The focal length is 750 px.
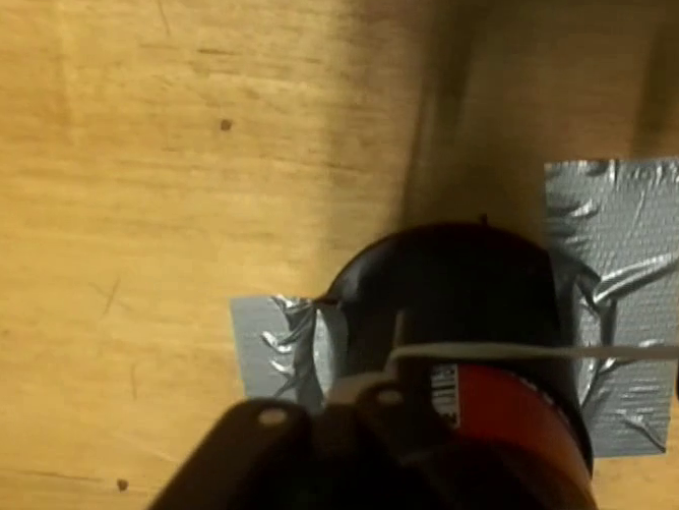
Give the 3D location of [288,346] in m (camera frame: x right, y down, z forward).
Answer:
(-0.018, 0.034, 0.282)

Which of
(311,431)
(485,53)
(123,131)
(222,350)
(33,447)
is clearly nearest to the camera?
(311,431)

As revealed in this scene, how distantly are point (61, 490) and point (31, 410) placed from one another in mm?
42

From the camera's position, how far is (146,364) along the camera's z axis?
296 mm

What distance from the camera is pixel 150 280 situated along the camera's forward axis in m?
0.278

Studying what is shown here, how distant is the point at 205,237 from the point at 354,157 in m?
0.061

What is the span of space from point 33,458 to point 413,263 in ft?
0.618

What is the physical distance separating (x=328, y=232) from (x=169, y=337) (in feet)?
0.251

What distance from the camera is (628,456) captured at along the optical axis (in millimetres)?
290

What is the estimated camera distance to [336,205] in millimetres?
255

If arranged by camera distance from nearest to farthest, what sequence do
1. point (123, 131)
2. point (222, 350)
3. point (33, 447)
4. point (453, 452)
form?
point (453, 452), point (123, 131), point (222, 350), point (33, 447)

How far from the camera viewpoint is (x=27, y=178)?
0.267m

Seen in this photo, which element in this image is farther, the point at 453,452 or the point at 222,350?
the point at 222,350

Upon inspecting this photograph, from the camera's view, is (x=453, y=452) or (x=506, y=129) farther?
(x=506, y=129)

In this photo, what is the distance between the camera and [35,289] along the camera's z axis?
287 mm

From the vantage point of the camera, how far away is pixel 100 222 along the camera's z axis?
0.270 metres

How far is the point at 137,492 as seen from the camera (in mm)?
327

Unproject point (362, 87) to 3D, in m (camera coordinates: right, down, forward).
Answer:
(0.008, -0.053, 0.236)

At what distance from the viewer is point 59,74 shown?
24.8 centimetres

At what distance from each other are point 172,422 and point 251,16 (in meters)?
0.164

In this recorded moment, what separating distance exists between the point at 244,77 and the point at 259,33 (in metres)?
0.015

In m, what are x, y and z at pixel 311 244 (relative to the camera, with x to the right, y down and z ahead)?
(-0.009, -0.004, 0.263)
